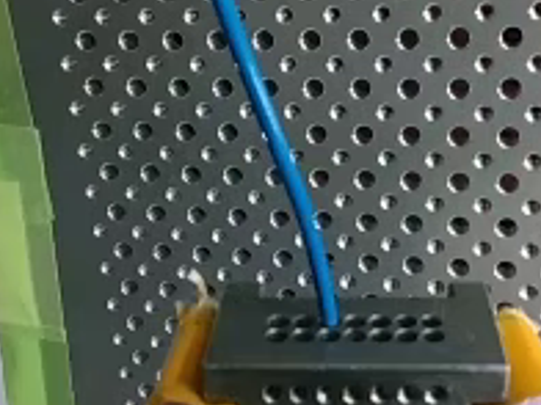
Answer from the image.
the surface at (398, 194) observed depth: 35 cm.
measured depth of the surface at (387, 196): 36 cm.
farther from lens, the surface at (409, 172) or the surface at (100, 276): The surface at (100, 276).
